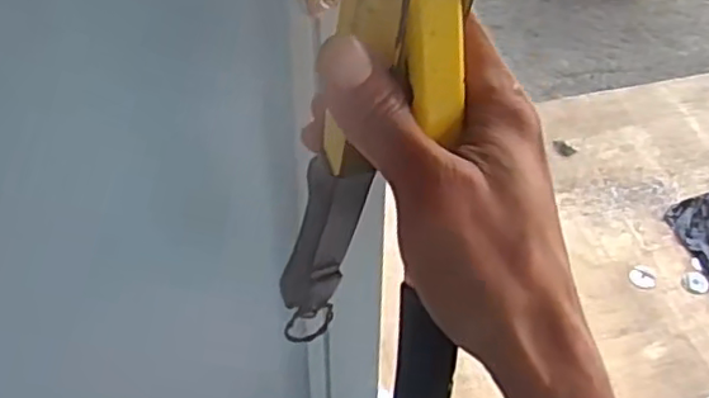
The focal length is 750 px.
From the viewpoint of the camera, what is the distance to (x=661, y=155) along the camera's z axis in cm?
122.4

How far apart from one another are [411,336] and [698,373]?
2.670 feet

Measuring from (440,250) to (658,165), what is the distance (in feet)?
3.626

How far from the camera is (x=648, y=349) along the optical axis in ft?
3.134

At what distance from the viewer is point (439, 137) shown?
0.237m

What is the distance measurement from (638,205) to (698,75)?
40.3 centimetres

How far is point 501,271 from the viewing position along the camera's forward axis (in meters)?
0.218

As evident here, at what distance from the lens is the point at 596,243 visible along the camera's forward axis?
110.0 centimetres

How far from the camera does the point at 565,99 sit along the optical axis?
132.0 cm

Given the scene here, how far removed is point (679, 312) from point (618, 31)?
0.731 metres

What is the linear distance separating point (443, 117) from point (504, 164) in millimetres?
27

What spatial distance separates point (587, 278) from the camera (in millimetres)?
1046

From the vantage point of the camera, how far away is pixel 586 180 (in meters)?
1.188

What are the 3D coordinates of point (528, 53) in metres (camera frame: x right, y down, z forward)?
(0.350, -0.291, 1.441)

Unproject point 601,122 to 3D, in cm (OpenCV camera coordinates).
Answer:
(43.8, -13.7, 127.4)

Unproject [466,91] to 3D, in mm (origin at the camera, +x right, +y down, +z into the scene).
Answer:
(37, -35, 237)

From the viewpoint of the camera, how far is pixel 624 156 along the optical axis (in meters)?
1.221
